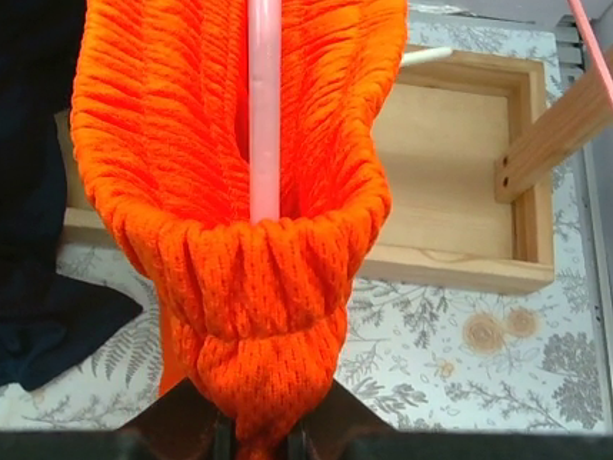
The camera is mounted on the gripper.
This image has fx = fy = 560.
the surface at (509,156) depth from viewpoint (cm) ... 58
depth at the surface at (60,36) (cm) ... 42
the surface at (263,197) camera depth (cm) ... 11
